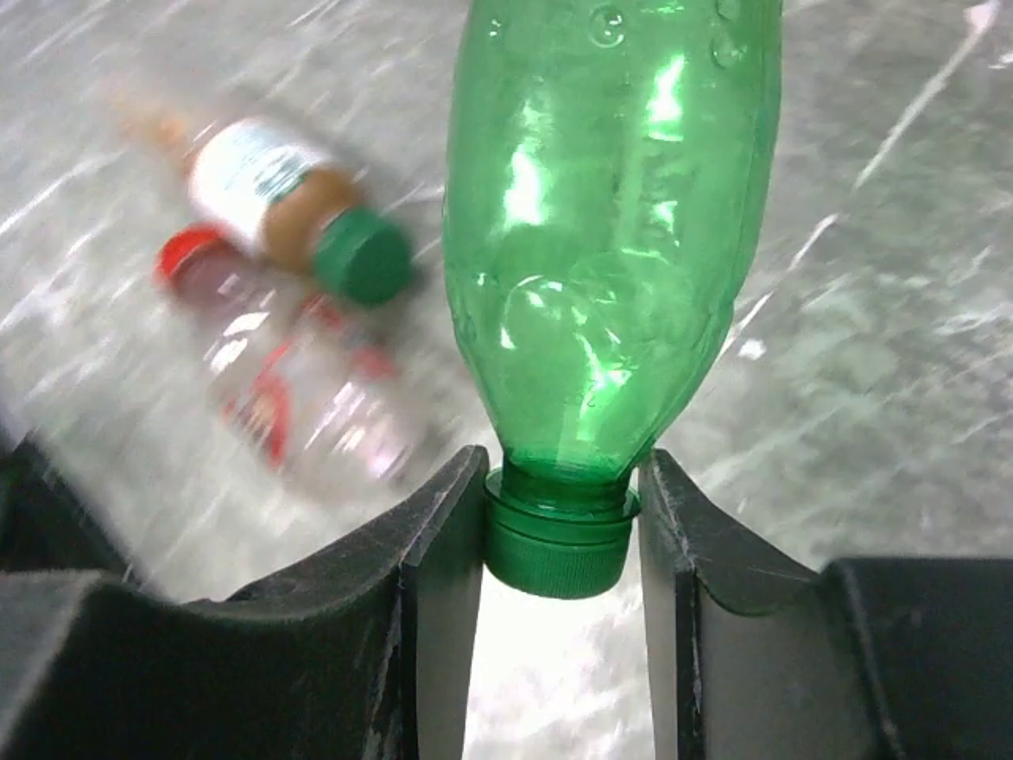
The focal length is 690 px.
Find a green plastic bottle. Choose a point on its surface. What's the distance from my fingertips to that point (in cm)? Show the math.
Where the fingertips would meet: at (568, 463), depth ≈ 14.9 cm
Green plastic bottle: at (618, 94), depth ≈ 10.9 cm
Ahead = object depth − fingertip depth = 10.9 − 14.9 = -4.0 cm
Right of the fingertips ≈ 0.9 cm
Down from the fingertips ≈ -6.4 cm
Total distance = √(ahead² + right² + down²) = √((-4.0)² + 0.9² + (-6.4)²) = 7.6 cm
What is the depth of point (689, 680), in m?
0.071
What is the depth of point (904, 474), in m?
0.245
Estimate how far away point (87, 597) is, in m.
0.034
